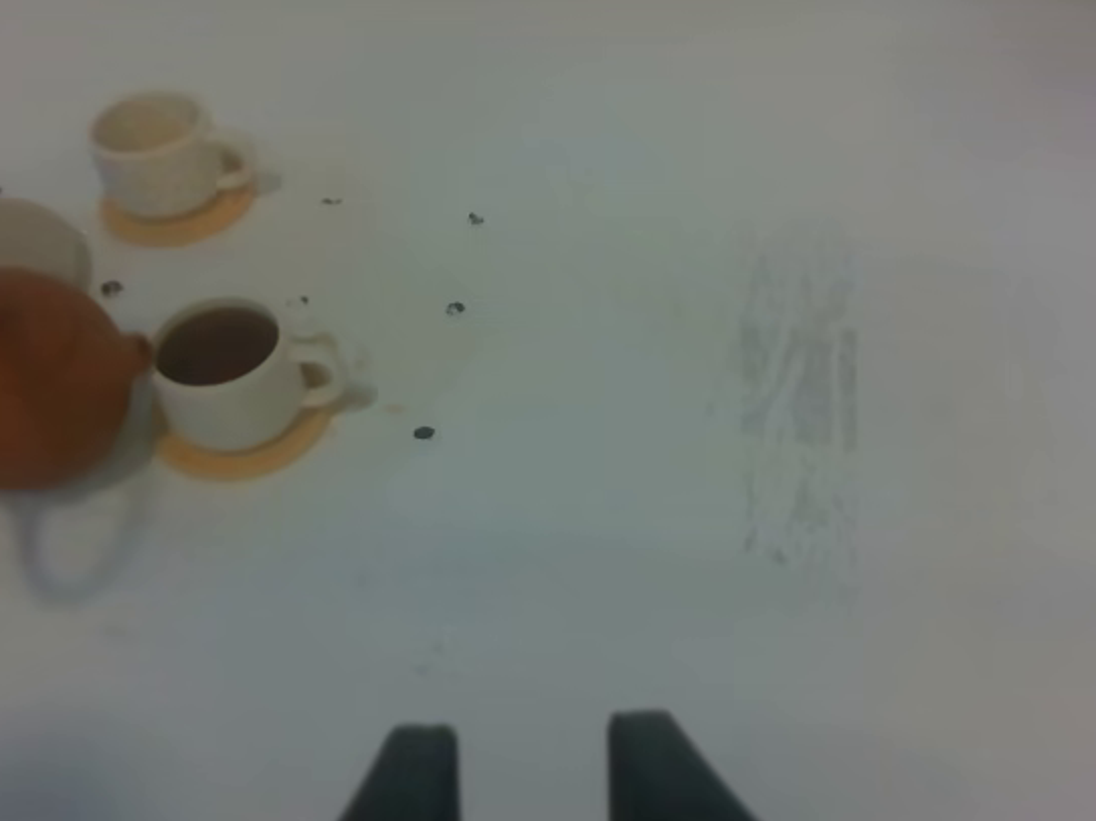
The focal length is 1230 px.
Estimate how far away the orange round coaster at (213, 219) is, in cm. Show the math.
True size: about 6.5 cm
Opposite edges: (106, 225), (245, 212)
Apparent size = sqrt((245 - 106)^2 + (225 - 212)^2) = 140 px
Distance = focal length * true size / apparent size = 1230 * 6.5 / 140 = 57.1 cm
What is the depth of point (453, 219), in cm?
56.9
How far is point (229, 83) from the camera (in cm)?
66.2
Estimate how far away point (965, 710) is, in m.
0.383
